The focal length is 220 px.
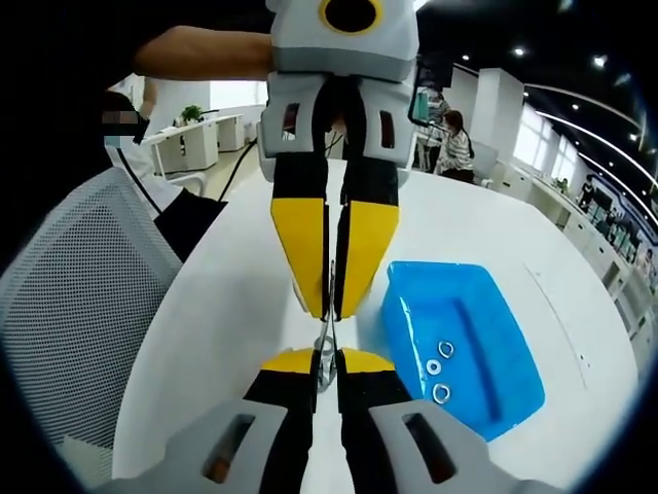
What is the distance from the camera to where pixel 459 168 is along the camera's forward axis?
174.3 cm

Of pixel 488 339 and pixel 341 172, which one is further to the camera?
pixel 341 172

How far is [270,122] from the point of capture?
0.291 feet

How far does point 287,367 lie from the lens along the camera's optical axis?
82 mm

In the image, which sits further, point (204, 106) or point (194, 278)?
point (204, 106)

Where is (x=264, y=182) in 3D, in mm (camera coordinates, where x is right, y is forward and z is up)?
(-145, 450, 153)

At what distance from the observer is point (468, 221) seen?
40.5 centimetres

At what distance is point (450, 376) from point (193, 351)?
0.234 metres

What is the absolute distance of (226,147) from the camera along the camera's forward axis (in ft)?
11.116

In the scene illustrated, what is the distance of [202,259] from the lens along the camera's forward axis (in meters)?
0.244

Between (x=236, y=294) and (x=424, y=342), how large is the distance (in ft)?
0.638

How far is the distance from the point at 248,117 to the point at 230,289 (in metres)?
4.581

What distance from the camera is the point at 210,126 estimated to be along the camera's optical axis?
2.500 m

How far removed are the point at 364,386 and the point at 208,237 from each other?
0.957 ft

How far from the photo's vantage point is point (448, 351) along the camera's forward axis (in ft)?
0.566

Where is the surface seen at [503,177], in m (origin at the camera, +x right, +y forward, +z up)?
(2.981, 2.705, 1.283)

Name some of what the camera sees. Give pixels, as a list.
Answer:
- thin metal tweezers (328, 346)

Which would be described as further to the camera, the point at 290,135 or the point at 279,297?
the point at 279,297
